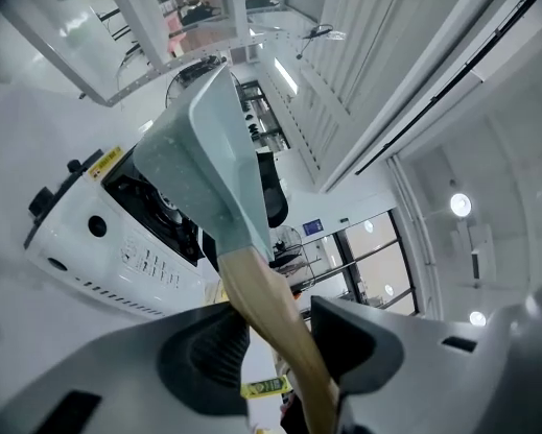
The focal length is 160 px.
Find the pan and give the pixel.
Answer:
(204,176)

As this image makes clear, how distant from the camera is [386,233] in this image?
369.7 cm

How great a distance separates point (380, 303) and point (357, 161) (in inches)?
150.72

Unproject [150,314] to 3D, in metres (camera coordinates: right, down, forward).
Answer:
(-0.177, 0.140, 0.176)

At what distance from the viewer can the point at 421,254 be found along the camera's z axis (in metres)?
3.21

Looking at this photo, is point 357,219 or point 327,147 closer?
point 327,147

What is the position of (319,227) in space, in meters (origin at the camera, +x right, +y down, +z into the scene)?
(1.088, 0.246, 3.465)

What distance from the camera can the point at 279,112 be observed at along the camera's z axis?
3.96 m

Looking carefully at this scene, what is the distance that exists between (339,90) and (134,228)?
9.100 ft

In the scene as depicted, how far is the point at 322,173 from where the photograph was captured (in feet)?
10.29

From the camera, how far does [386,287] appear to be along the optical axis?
3.48m

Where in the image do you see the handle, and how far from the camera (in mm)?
[273,316], 69 mm

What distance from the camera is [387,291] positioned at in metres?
3.46

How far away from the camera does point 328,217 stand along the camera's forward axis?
11.515 feet

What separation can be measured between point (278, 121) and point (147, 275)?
4.86 meters

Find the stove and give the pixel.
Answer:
(121, 238)

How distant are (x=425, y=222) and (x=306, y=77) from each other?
4354 mm

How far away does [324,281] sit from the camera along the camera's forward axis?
11.482ft

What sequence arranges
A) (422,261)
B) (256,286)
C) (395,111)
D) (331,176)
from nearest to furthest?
1. (256,286)
2. (395,111)
3. (331,176)
4. (422,261)

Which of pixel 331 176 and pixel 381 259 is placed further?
pixel 381 259
